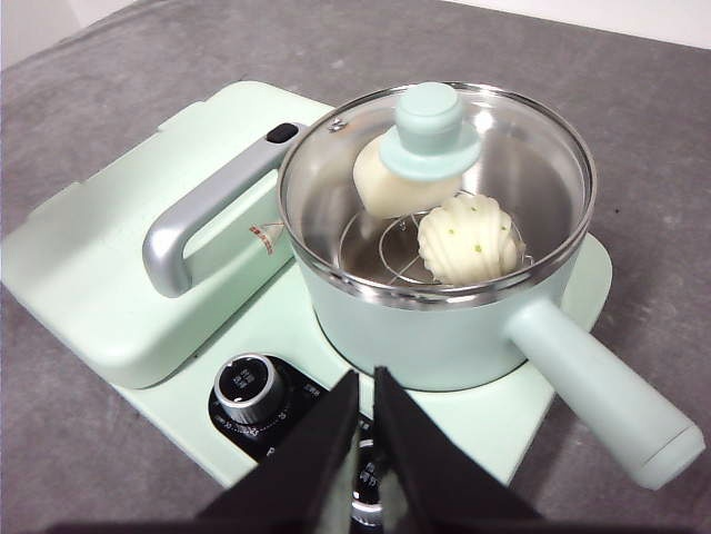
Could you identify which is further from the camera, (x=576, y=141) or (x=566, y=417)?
(x=566, y=417)

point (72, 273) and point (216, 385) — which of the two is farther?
point (72, 273)

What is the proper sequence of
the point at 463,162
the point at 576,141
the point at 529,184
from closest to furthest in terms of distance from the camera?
the point at 463,162, the point at 576,141, the point at 529,184

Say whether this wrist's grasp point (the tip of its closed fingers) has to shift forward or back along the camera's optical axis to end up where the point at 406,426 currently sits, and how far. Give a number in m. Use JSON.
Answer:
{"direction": "back", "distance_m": 0.033}

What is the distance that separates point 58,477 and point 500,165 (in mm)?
337

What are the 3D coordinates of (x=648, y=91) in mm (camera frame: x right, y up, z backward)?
(293, 179, -519)

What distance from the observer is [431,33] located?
25.61 inches

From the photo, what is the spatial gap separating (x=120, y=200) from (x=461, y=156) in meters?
0.251

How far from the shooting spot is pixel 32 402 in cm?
35.7

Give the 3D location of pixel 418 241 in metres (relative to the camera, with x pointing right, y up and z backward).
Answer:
(0.033, 0.014, -0.305)

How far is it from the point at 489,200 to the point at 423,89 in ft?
0.248

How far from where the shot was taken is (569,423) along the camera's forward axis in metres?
0.311

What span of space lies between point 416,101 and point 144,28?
695mm

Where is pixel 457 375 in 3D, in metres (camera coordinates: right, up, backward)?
(0.048, -0.057, -0.259)

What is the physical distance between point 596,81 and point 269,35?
0.430 metres

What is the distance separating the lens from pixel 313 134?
0.920ft

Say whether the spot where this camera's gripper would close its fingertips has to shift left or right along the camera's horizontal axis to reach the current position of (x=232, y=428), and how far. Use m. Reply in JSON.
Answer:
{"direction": "left", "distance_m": 0.072}

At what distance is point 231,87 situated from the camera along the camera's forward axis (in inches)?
17.57

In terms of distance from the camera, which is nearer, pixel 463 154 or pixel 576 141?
pixel 463 154

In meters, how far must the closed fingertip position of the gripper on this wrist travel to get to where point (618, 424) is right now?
0.123

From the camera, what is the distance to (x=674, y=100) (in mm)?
505

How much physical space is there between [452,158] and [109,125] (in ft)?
1.658

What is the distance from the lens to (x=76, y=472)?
322 mm

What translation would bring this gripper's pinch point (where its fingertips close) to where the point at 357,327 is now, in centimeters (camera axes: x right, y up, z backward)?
(-0.5, -0.1, -12.3)

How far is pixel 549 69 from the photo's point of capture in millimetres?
567

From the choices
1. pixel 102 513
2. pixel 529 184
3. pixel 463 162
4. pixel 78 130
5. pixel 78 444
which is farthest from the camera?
pixel 78 130

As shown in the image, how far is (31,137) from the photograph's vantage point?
58.7cm
